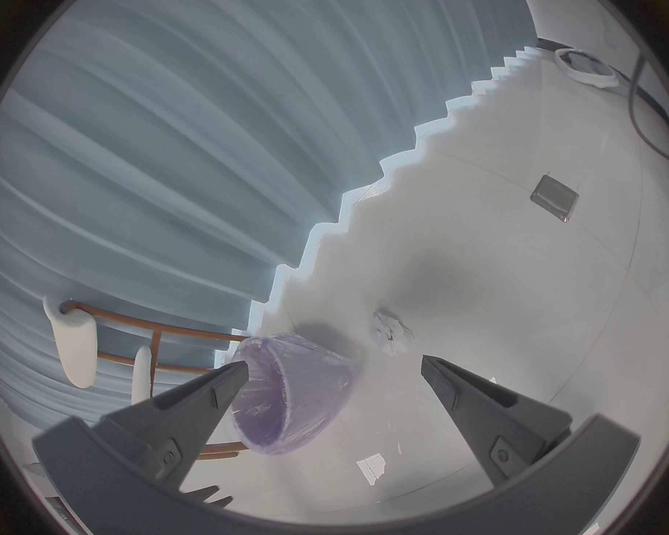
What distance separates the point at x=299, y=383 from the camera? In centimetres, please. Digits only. 29
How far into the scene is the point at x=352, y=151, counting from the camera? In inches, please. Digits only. 21
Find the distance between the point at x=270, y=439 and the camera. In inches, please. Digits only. 11
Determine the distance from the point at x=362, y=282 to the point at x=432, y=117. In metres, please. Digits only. 0.70
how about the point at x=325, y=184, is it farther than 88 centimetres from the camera no
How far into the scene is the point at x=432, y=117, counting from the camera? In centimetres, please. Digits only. 57
